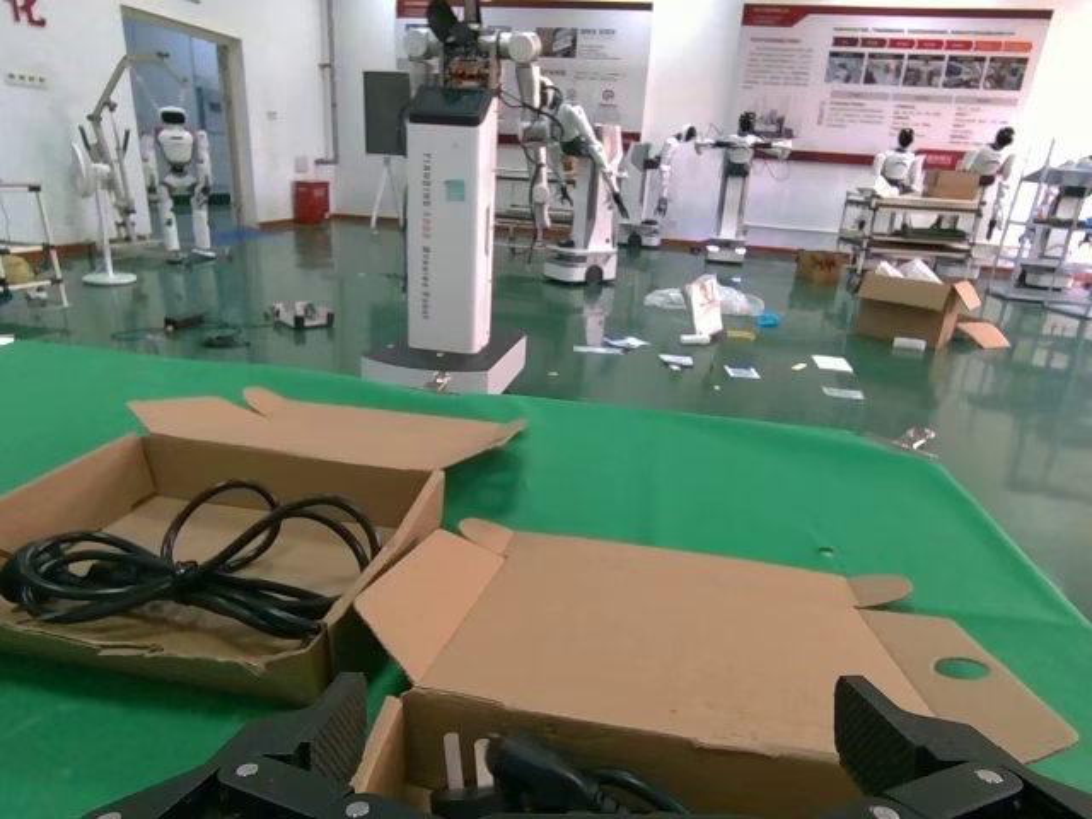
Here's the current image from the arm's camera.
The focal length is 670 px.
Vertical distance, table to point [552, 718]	5.4 centimeters
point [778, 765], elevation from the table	5.1 centimeters
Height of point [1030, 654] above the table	0.0 centimeters
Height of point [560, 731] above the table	5.0 centimeters
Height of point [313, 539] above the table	0.0 centimeters
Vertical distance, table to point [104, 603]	2.3 centimeters
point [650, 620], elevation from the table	3.1 centimeters
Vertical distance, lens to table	27.2 centimeters
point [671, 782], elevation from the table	3.6 centimeters
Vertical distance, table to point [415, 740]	3.3 centimeters
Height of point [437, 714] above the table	4.7 centimeters
